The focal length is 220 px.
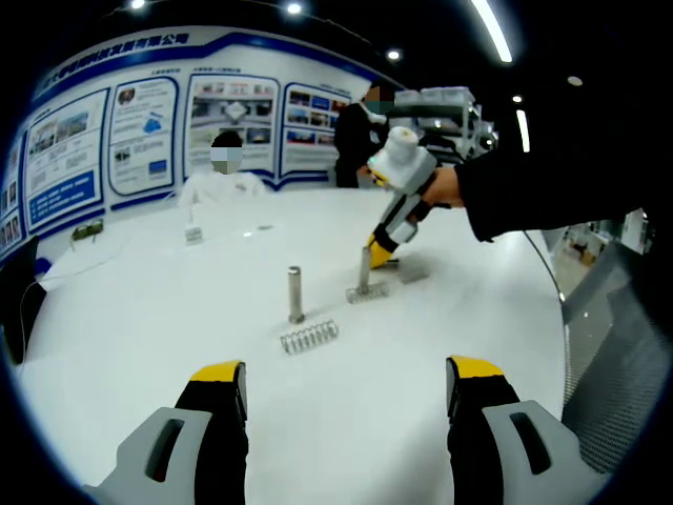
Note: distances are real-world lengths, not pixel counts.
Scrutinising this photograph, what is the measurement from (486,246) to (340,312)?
18.43 inches

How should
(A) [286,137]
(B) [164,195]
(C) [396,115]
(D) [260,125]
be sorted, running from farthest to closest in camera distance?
1. (C) [396,115]
2. (A) [286,137]
3. (D) [260,125]
4. (B) [164,195]

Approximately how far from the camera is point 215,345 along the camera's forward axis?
0.168 meters

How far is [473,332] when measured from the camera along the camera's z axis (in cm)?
20.3

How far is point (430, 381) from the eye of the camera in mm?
151

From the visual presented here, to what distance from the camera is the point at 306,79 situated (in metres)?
1.883

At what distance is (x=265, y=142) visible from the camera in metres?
1.944

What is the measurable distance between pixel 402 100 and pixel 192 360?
2996 millimetres

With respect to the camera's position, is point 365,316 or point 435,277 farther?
point 435,277

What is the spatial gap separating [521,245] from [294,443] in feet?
2.531

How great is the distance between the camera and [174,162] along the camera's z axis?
1.404m

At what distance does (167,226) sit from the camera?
0.487 metres

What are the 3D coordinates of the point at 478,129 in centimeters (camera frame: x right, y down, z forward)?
(181.1, -168.9, 217.2)

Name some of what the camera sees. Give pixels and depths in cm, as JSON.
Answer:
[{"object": "spring", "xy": [310, 337], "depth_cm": 19.4}, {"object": "pin", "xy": [296, 294], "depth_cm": 20.0}]

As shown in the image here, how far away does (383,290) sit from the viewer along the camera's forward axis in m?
0.277

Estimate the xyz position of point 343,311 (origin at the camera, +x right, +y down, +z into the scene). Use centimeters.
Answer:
(0.2, 5.8, 23.6)

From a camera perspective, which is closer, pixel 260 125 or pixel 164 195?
pixel 164 195

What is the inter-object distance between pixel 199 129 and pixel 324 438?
7.275 feet
